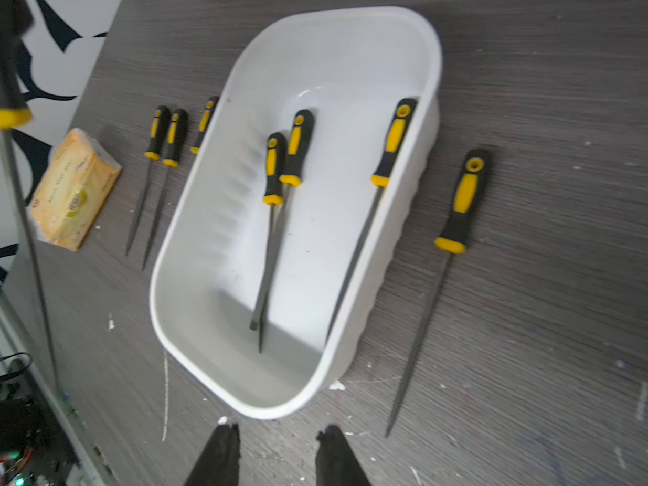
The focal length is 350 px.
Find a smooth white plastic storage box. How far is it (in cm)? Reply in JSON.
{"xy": [338, 63], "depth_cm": 27.0}
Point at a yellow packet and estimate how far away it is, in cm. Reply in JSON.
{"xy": [83, 170], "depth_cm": 44.3}
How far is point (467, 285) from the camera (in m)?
0.21
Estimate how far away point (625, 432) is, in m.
0.16
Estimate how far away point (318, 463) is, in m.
0.08
